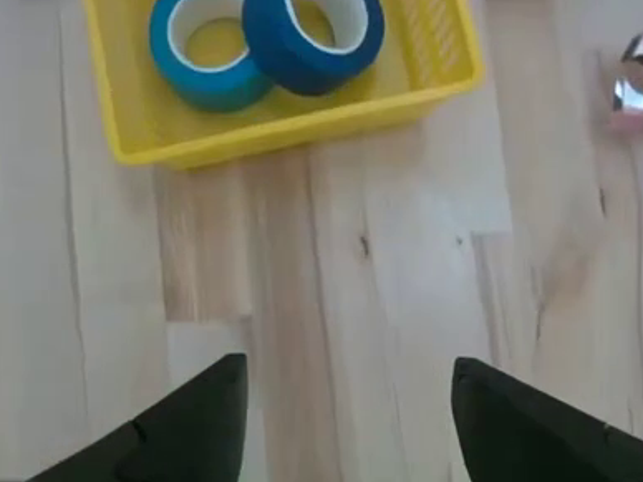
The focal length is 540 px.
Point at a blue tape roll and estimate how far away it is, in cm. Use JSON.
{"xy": [309, 67], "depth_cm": 22.9}
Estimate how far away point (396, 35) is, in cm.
26.7
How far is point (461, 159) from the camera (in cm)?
26.4
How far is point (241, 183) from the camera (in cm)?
26.8
